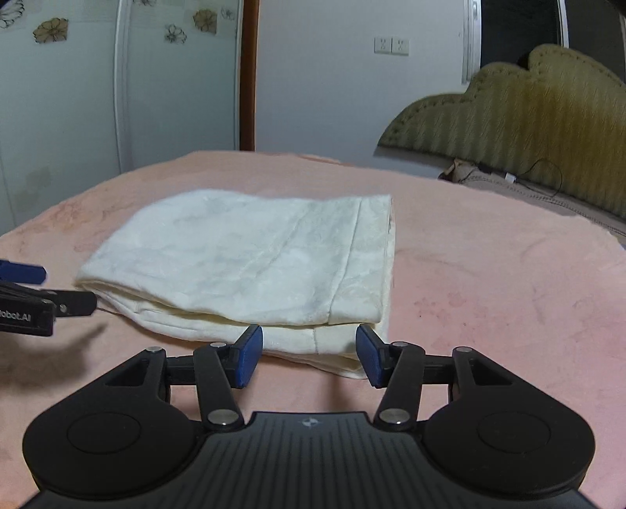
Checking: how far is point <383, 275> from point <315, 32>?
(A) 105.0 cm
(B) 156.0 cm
B
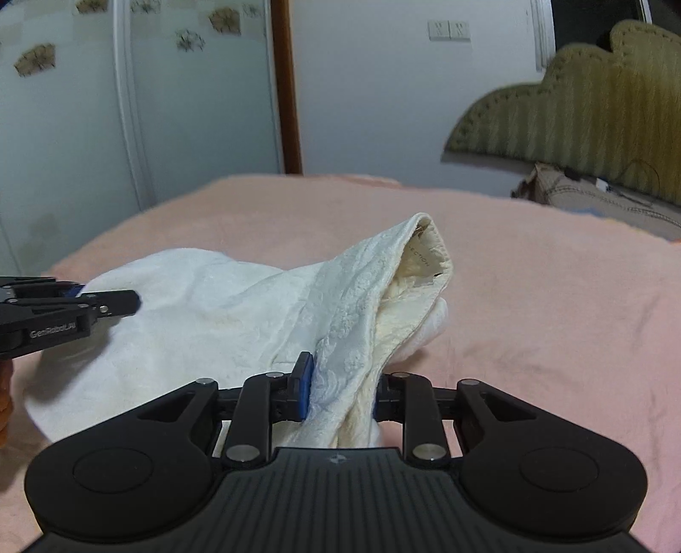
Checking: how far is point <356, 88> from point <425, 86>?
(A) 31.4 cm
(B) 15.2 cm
A
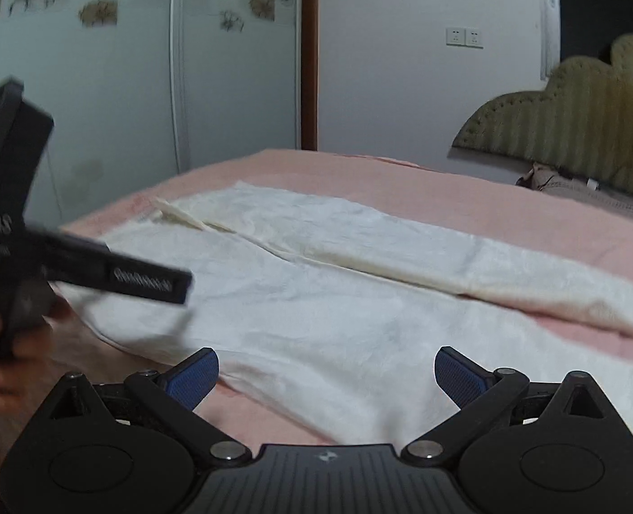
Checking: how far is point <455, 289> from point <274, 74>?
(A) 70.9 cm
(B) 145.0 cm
B
